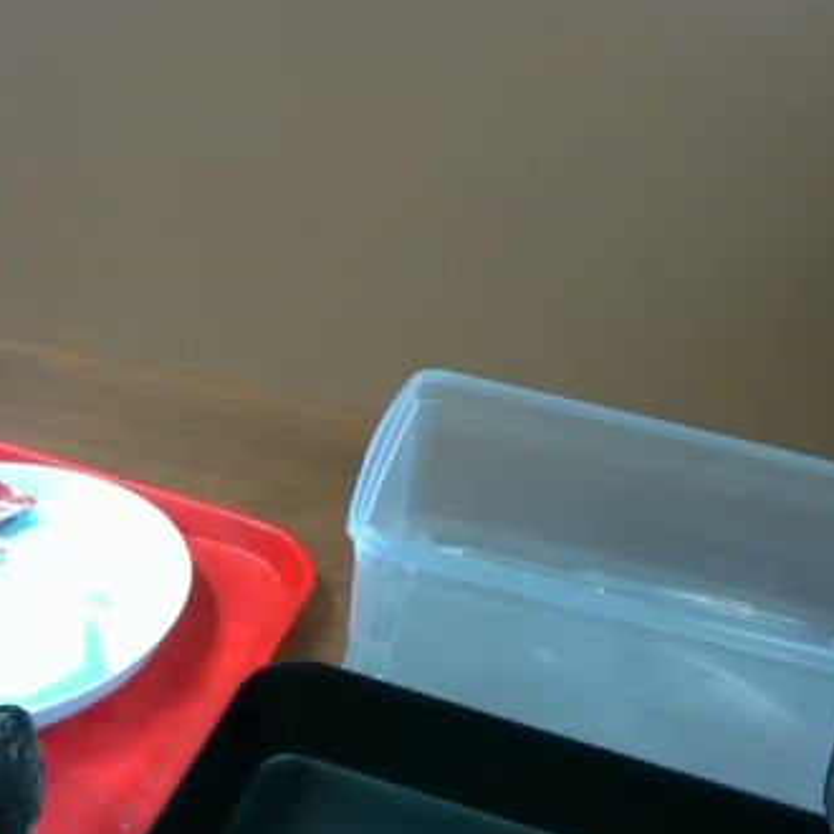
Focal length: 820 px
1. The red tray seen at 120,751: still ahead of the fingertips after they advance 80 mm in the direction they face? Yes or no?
yes
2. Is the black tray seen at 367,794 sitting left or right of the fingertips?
left
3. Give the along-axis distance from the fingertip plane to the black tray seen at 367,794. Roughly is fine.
6 in
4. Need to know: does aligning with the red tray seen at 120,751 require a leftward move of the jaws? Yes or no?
yes
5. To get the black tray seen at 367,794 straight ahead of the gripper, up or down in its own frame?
down
